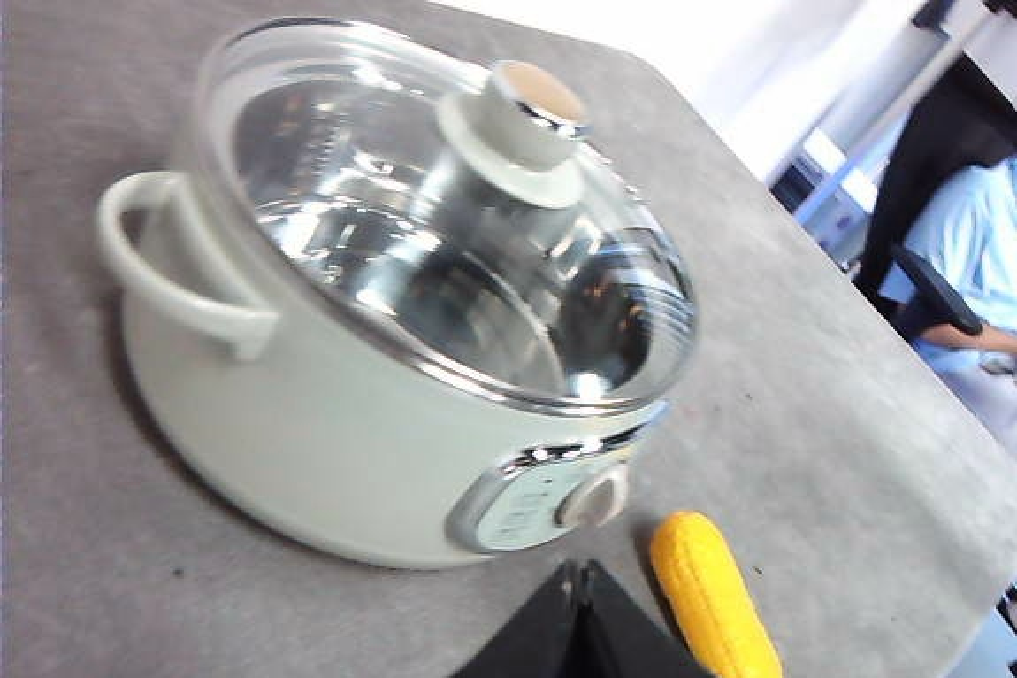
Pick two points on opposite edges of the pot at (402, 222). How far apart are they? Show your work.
Physical size ≈ 22.7 cm
Edge pixels: (126, 178), (662, 409)
Size in pixels = √((662 - 126)² + (409 - 178)²) = 584 px
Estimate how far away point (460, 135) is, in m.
0.320
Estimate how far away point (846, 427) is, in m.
0.730
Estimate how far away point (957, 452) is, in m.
0.826
